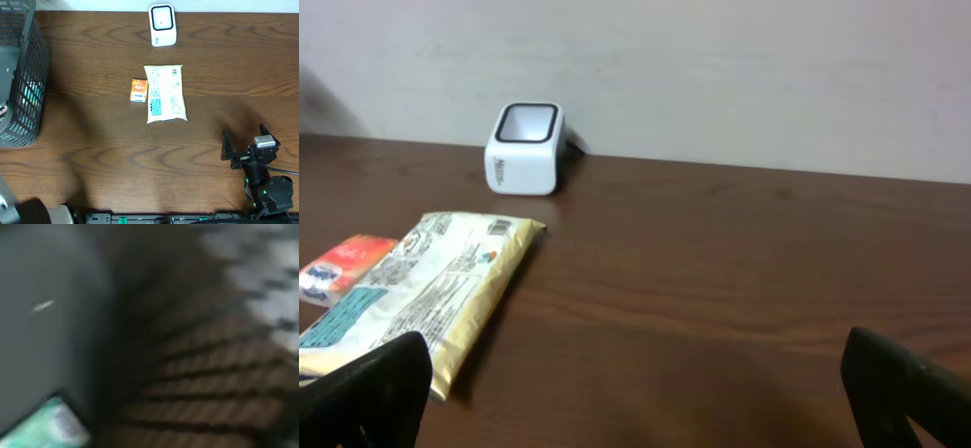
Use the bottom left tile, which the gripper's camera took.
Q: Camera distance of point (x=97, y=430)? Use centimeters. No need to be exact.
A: 39 cm.
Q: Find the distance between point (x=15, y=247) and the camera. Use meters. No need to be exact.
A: 0.42 m.
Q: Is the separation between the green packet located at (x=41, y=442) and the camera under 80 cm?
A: Yes.
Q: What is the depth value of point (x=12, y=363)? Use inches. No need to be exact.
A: 15 in.
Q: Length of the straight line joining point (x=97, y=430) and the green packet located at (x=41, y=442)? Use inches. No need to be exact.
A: 2 in.
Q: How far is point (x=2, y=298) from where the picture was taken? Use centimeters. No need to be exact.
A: 40 cm.
